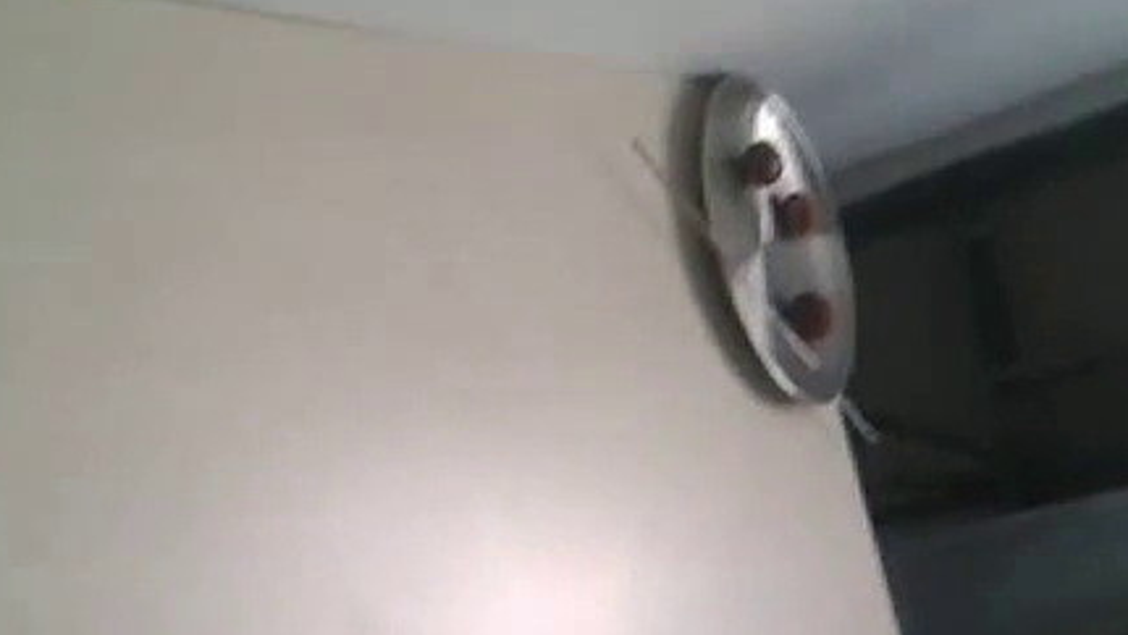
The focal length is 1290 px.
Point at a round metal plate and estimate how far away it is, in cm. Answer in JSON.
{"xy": [775, 240], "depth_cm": 81.4}
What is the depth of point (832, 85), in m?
0.925
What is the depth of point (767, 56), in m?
0.774
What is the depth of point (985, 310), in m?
3.406
